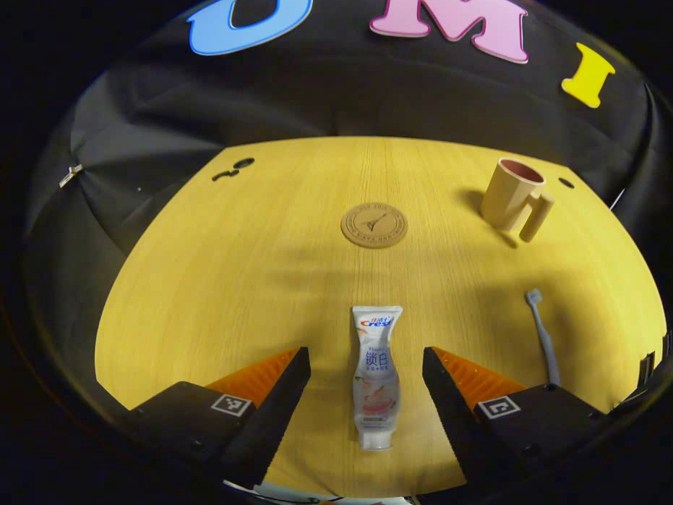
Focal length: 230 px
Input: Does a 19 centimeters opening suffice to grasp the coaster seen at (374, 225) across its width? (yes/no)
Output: yes
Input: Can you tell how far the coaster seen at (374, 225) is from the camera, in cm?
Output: 32
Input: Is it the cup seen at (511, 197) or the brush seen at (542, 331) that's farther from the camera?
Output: cup
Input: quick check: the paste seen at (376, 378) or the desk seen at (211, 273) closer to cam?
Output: paste
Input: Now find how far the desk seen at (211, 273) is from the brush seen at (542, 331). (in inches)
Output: 16
